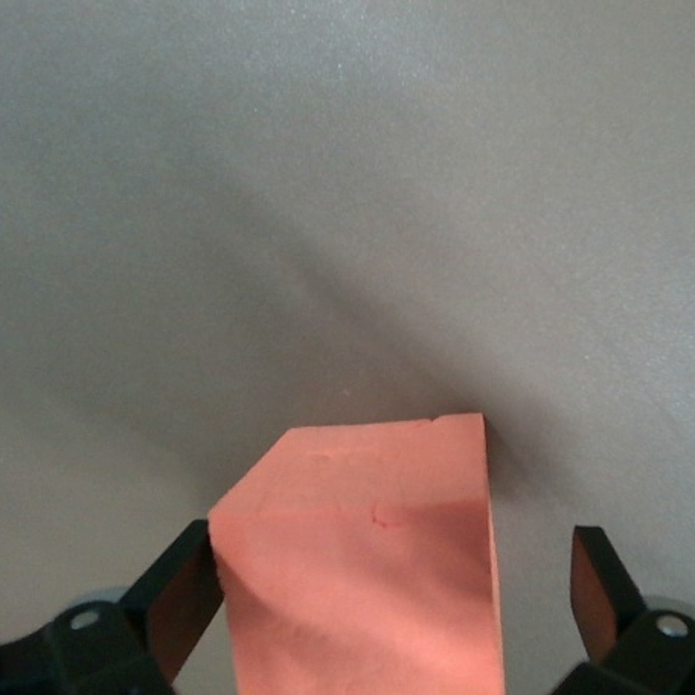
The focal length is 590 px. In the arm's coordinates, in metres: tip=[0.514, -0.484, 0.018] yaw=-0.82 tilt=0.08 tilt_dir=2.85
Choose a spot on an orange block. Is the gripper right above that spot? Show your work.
Orange block: at (361, 567)
Going straight down, the gripper lands at: (399, 559)
Error right in the image ≈ -0.004 m
Error up in the image ≈ 0.016 m
Image right, in the arm's axes = (cos(yaw), sin(yaw)) = (cos(-0.82), sin(-0.82)) = (0.682, -0.731)
Image up, in the arm's axes = (-sin(yaw), cos(yaw)) = (0.731, 0.682)
Move = error right * image right + error up * image up = -0.004 * (0.682, -0.731) + 0.016 * (0.731, 0.682) = (0.009, 0.014) m
New position = tip + move = (0.514, -0.484) + (0.009, 0.014) = (0.523, -0.470) m
Length of the move = sqrt(0.009^2 + 0.014^2) = 0.017 m
Lined up (within 0.02 m)? 0.017 < 0.02, so yes
